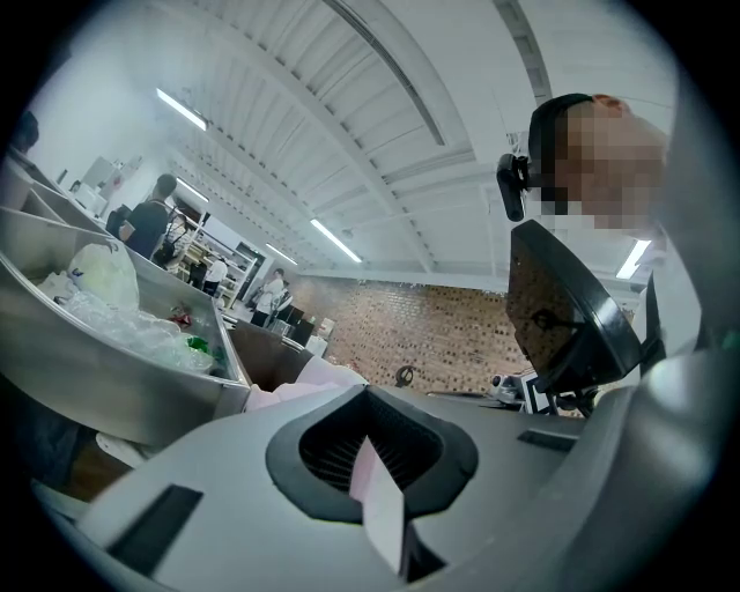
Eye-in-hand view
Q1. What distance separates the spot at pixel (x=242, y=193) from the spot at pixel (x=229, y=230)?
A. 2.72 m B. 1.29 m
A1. B

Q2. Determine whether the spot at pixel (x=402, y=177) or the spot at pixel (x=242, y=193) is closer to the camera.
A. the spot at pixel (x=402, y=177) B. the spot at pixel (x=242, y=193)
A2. A

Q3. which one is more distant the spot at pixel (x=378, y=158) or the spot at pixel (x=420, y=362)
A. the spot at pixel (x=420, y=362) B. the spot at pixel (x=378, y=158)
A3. A

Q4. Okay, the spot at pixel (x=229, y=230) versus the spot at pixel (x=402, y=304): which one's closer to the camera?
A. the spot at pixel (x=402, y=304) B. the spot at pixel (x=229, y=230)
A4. A

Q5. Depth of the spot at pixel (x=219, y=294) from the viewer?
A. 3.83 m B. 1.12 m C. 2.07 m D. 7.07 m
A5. A

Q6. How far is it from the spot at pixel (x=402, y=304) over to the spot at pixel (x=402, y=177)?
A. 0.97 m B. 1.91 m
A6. B

